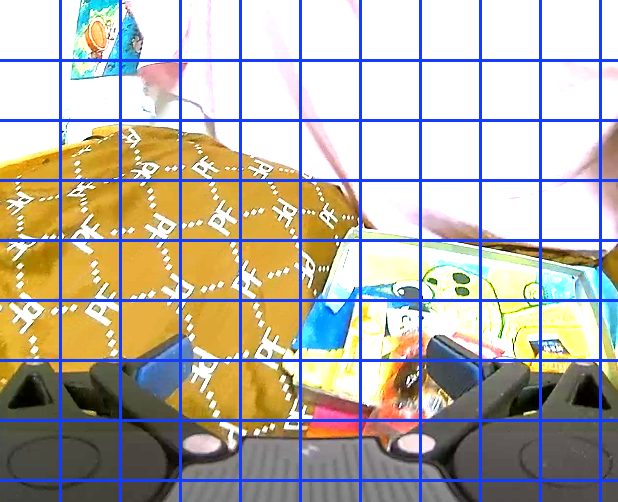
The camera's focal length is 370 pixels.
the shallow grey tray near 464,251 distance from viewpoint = 0.46 m.
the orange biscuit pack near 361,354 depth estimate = 0.31 m.
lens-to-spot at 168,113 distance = 0.59 m.
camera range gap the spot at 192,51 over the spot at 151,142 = 0.13 m.
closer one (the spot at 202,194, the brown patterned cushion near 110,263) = The brown patterned cushion near 110,263.
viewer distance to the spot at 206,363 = 0.31 m.
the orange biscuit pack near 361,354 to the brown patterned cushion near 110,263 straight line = 0.25 m.
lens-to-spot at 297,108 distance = 0.49 m.
